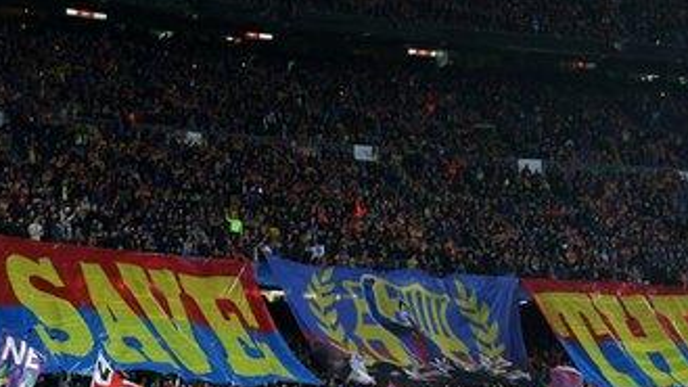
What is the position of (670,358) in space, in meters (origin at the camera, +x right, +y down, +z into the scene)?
(10.13, 5.12, 45.33)

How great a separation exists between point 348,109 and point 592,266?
11.9 metres

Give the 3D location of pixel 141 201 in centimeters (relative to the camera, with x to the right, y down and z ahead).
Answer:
(-610, 25, 4379)

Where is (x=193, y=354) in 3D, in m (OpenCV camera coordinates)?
(-4.02, 4.29, 39.06)

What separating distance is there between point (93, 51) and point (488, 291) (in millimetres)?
17600

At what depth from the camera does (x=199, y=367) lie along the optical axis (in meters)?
38.7

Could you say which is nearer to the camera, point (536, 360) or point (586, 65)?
point (536, 360)

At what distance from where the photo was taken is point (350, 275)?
43.6 meters

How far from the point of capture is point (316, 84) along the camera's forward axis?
56214 mm

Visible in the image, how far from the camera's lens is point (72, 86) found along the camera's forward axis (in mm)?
49475

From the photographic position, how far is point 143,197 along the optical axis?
4394 centimetres

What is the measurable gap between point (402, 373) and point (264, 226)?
697cm

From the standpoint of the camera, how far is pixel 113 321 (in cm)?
3881

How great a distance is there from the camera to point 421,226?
4787 cm

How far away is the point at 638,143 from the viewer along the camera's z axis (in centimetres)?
5780

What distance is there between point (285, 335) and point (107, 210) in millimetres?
6687

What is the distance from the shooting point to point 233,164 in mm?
47659

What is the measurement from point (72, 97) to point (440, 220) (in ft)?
42.8

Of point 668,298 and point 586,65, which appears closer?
point 668,298

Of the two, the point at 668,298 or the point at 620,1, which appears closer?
the point at 668,298

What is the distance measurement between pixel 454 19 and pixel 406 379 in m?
19.8
